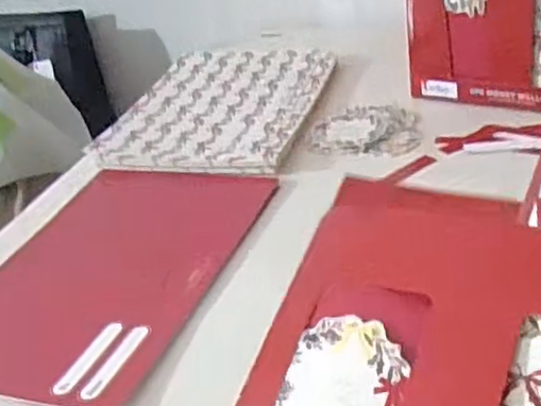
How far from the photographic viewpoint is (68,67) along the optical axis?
102.8 cm

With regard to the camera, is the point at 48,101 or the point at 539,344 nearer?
the point at 539,344

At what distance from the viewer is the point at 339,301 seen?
345 millimetres

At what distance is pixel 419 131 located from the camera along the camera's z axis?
644mm

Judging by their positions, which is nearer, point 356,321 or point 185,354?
point 356,321

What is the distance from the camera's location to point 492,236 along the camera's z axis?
1.080 ft

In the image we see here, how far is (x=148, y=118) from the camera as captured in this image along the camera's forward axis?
72.0 cm

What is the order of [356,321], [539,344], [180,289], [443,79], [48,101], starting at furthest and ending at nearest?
[48,101] → [443,79] → [180,289] → [356,321] → [539,344]

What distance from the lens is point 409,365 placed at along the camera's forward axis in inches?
12.28

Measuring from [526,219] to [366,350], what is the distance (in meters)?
0.095

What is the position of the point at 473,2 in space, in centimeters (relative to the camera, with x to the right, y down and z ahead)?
(17.9, -17.7, 62.5)

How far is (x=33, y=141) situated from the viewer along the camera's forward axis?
0.870 metres

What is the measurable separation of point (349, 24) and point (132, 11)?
32.8 cm

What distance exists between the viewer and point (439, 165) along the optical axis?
1.919 ft

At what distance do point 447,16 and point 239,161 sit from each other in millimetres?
235

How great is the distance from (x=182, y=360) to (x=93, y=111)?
693mm

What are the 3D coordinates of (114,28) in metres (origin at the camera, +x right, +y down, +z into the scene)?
(-0.227, -0.254, 1.055)

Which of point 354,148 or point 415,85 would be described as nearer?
point 354,148

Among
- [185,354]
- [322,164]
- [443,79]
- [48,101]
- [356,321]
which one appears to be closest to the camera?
[356,321]

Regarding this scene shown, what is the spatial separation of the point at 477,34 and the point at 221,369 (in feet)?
1.297

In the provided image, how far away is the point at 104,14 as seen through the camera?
105.5 centimetres

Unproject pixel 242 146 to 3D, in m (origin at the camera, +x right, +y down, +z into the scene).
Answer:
(-0.024, -0.050, 0.637)

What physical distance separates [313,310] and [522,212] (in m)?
0.110
